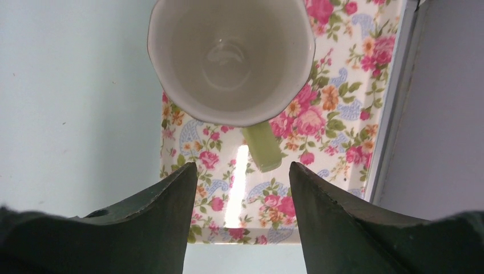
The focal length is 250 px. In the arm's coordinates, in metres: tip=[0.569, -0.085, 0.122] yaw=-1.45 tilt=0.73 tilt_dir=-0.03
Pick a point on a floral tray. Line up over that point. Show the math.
Floral tray: at (325, 128)
Spot straight below the gripper: (230, 139)
Error right in the image ≈ 0.099 m
Error up in the image ≈ 0.009 m
Image right, in the arm's axes = (cos(yaw), sin(yaw)) = (cos(-1.45), sin(-1.45)) = (0.121, -0.993)
Image up, in the arm's axes = (-sin(yaw), cos(yaw)) = (0.993, 0.121)
Move = error right · image right + error up · image up = 0.099 · (0.121, -0.993) + 0.009 · (0.993, 0.121) = (0.021, -0.097) m
Goal = tip + move = (0.569, -0.085) + (0.021, -0.097) = (0.590, -0.182) m
Length of the move = √(0.021² + (-0.097)²) = 0.099 m
Lined up to begin with (within 0.02 m)? 0.099 ≥ 0.02, so no
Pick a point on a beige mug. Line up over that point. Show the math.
Beige mug: at (216, 83)
Spot straight below the gripper: (230, 139)
Error right in the image ≈ -0.014 m
Error up in the image ≈ 0.054 m
Image right, in the arm's axes = (cos(yaw), sin(yaw)) = (cos(-1.45), sin(-1.45)) = (0.121, -0.993)
Image up, in the arm's axes = (-sin(yaw), cos(yaw)) = (0.993, 0.121)
Move = error right · image right + error up · image up = -0.014 · (0.121, -0.993) + 0.054 · (0.993, 0.121) = (0.052, 0.020) m
Goal = tip + move = (0.569, -0.085) + (0.052, 0.020) = (0.621, -0.065) m
Length of the move = √(0.052² + 0.020²) = 0.056 m
Lined up to begin with (within 0.02 m)? 0.056 ≥ 0.02, so no
